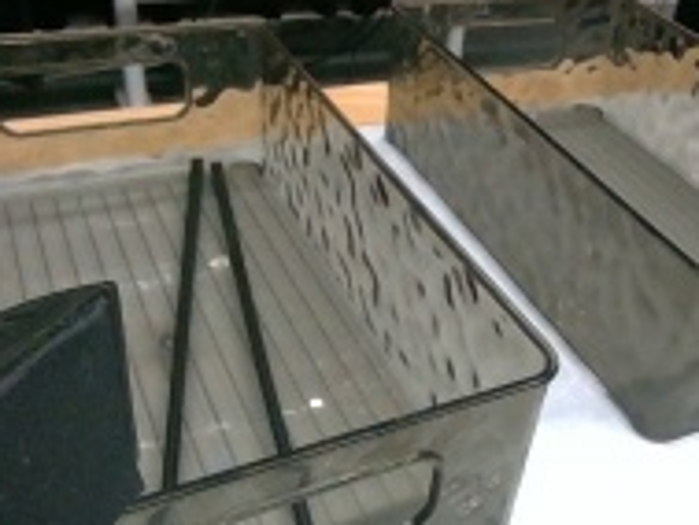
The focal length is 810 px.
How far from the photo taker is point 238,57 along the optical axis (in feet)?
1.29

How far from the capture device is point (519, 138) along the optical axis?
1.072 feet

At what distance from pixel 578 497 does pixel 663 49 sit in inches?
11.32

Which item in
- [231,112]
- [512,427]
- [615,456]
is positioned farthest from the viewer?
[231,112]

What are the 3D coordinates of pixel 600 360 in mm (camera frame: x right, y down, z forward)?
(98, 38, 301)

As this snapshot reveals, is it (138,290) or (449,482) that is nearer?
(449,482)

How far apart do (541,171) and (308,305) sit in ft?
0.36

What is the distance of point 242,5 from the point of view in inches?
84.99

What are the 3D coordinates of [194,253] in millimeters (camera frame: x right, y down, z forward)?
(-66, -4, 359)

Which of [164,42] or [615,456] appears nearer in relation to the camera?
[615,456]

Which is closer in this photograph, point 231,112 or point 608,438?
point 608,438

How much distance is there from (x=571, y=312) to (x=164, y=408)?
0.16 metres

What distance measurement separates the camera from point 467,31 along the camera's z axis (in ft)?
1.48

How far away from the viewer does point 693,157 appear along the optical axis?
434 millimetres

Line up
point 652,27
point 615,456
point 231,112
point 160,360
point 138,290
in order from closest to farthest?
point 615,456 → point 160,360 → point 138,290 → point 231,112 → point 652,27

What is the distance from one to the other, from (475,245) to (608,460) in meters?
0.13

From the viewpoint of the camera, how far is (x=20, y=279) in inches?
13.65

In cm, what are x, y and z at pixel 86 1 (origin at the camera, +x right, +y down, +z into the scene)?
(-66.2, -66.7, 216.9)

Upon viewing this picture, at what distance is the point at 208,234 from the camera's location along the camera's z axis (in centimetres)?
37.7

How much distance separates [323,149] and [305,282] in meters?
0.06

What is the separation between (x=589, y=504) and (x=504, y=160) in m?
0.15

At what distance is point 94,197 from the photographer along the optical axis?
39.7cm

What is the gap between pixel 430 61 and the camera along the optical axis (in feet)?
1.29
